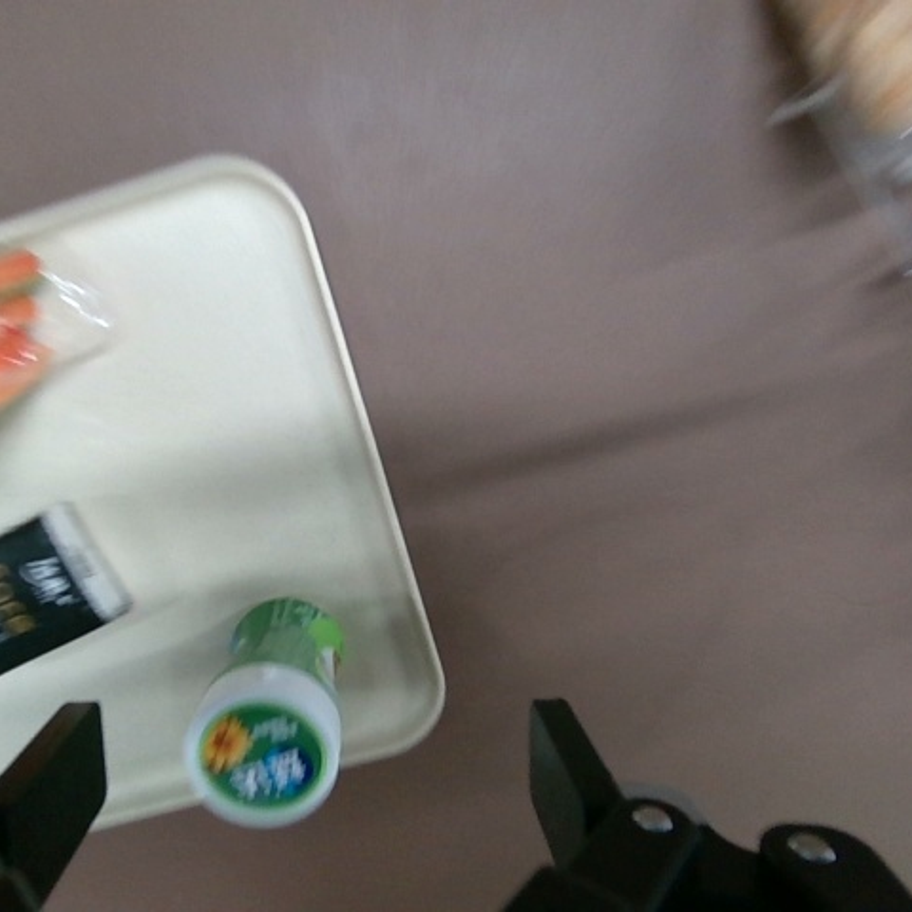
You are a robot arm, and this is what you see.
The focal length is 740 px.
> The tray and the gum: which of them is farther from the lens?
The tray, I'd say.
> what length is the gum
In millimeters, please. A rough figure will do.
It comes to about 93 mm.
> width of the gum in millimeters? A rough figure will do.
49 mm wide.
